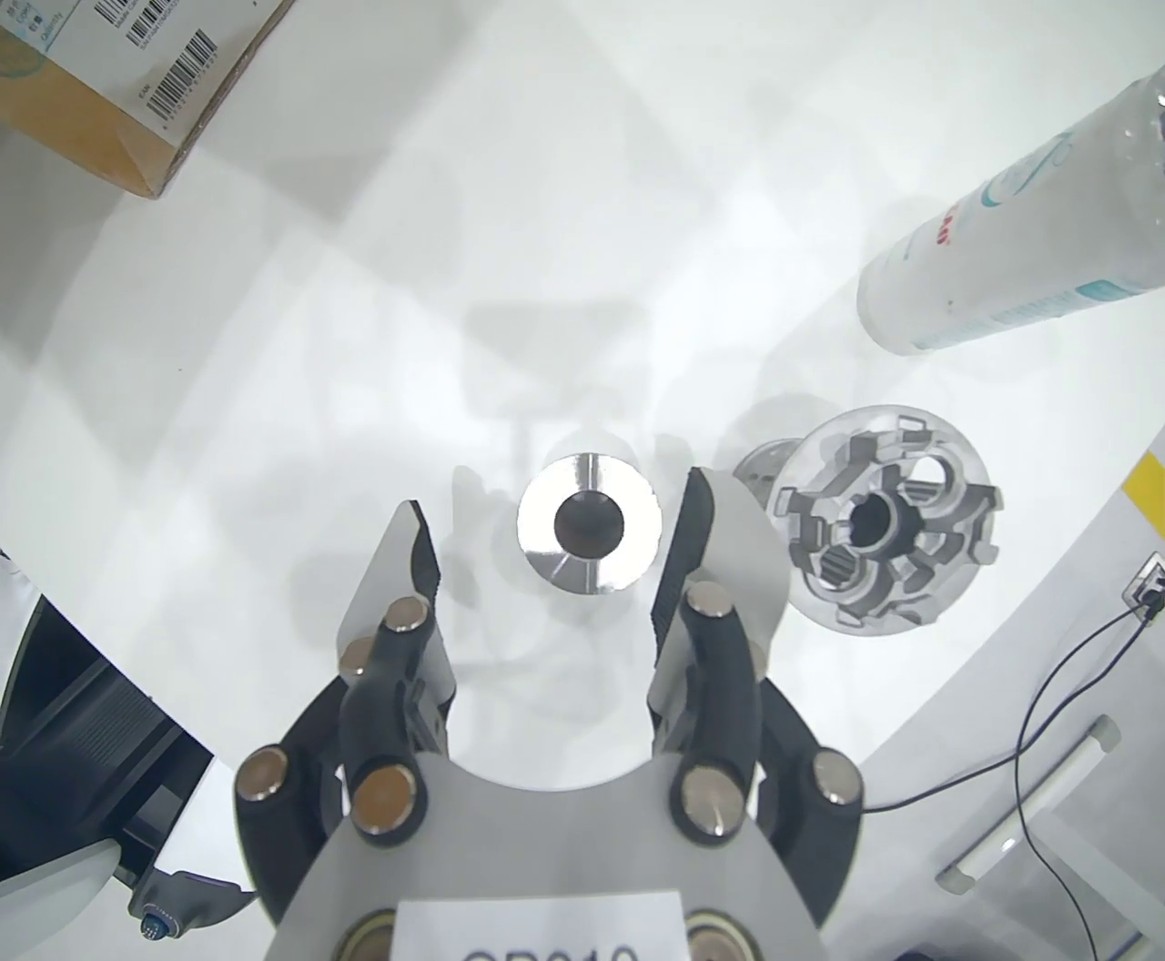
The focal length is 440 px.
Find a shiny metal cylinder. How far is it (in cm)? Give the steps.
Location: (589, 520)
Edges: (517, 523), (661, 523)
Apparent span = 661 - 517 = 144 px
True span ≈ 3.9 cm
Distance = focal length × true span / apparent span = 440 × 3.9 / 144 = 11.9 cm
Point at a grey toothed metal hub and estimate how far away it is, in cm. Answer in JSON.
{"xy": [883, 531], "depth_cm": 11.4}
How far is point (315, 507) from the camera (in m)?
0.17
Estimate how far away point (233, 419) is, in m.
0.17
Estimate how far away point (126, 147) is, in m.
0.14
